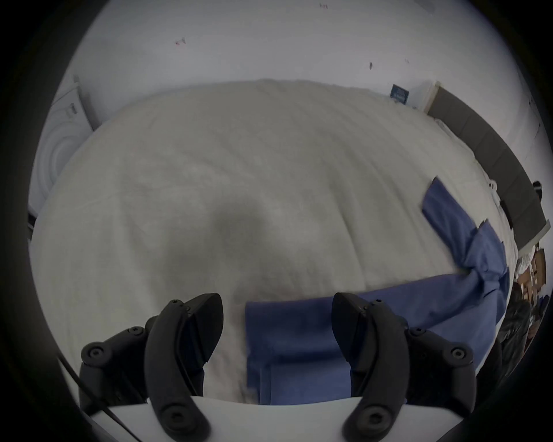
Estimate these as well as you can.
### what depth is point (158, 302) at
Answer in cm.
10.1 cm

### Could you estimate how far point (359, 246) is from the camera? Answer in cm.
14.2 cm

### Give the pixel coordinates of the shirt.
(295, 338)

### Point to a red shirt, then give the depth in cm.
Red shirt not visible

